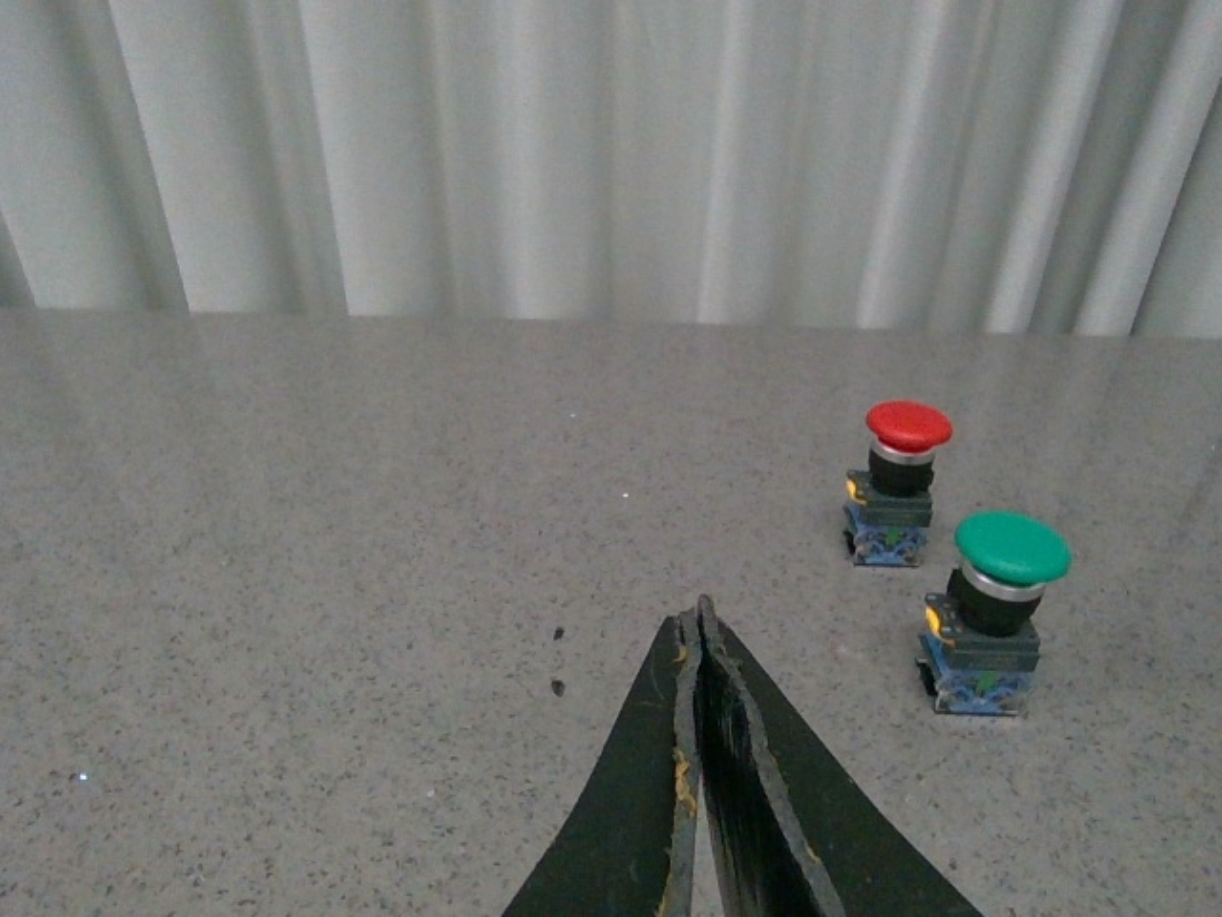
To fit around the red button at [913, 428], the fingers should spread 1.4 in.
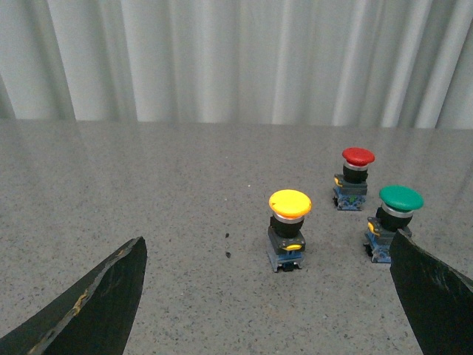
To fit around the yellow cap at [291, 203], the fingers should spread 1.5 in.
